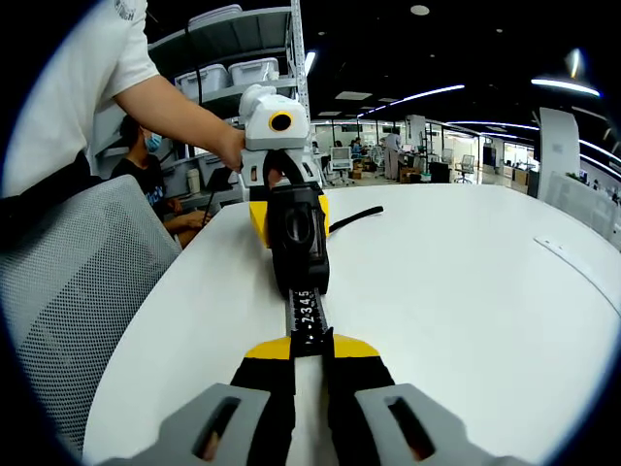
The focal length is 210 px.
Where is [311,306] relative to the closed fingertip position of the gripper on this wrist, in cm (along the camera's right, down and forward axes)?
(-0.6, -1.3, 1.7)

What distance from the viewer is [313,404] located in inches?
3.30

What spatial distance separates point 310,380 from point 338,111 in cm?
612.7

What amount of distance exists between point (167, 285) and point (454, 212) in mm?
487

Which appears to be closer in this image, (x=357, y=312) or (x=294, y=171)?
(x=357, y=312)

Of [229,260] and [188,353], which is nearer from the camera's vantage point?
[188,353]

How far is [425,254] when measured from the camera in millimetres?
211

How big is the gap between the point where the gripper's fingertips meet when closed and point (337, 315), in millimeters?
27

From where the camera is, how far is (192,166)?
1097 millimetres

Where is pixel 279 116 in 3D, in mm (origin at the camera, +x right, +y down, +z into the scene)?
(-38, -139, 199)

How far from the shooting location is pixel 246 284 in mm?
193

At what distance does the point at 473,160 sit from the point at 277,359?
6.08 meters

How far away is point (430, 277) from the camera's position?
0.17m

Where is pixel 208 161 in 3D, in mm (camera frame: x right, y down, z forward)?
(-667, -488, 1101)

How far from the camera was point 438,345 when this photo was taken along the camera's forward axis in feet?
0.35

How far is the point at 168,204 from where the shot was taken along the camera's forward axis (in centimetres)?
86.0

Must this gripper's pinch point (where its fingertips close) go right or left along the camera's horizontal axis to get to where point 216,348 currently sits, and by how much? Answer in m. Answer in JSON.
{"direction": "left", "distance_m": 0.074}

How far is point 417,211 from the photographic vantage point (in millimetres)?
351

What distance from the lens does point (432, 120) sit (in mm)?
4568

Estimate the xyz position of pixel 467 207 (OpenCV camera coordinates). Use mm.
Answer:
(344, -71, 362)

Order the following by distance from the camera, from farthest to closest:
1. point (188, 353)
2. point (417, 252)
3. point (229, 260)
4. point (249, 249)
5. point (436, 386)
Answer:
point (249, 249) > point (229, 260) > point (417, 252) > point (188, 353) > point (436, 386)

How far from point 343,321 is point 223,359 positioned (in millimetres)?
91

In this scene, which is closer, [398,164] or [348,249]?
[348,249]

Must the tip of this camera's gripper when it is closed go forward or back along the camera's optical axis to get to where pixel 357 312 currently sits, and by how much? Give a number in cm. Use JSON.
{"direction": "forward", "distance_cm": 2.3}

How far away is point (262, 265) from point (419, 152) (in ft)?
17.95

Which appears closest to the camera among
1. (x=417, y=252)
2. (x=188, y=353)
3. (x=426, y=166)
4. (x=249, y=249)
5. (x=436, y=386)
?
(x=436, y=386)

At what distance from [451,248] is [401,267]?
0.289 feet
